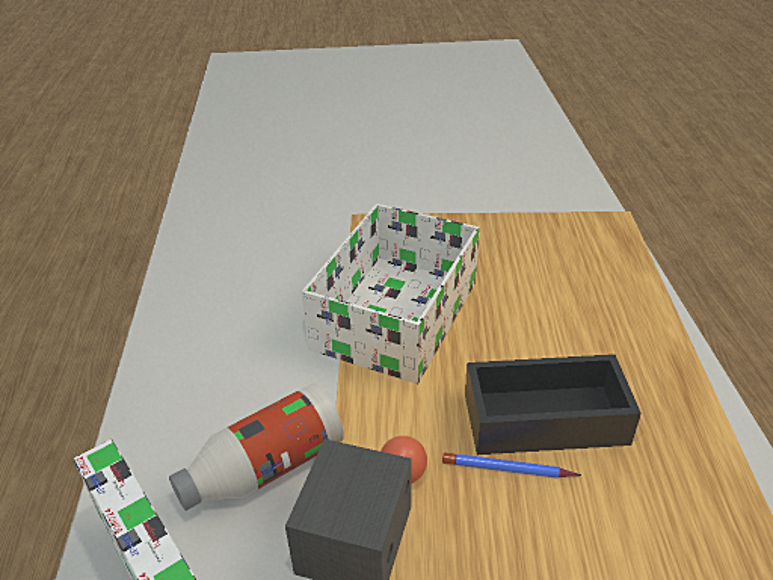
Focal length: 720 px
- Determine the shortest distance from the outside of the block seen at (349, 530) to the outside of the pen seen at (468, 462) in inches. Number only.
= 1.9
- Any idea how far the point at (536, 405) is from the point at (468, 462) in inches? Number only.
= 3.6
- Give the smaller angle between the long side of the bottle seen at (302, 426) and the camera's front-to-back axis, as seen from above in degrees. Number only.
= 55
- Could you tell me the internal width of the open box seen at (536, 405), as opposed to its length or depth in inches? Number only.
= 2.2
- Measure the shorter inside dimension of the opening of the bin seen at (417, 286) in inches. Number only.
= 4.4
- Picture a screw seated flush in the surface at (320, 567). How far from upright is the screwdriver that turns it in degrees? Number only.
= 90
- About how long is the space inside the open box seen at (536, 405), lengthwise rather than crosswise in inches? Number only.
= 4.8
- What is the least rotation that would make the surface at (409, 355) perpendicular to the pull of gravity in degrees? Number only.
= 90
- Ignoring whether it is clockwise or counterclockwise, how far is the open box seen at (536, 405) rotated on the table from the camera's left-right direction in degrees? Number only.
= 4
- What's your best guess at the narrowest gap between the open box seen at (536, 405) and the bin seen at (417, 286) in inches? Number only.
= 1.8
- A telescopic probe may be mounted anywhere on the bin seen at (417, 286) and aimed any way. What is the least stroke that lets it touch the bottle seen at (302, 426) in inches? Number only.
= 2.9
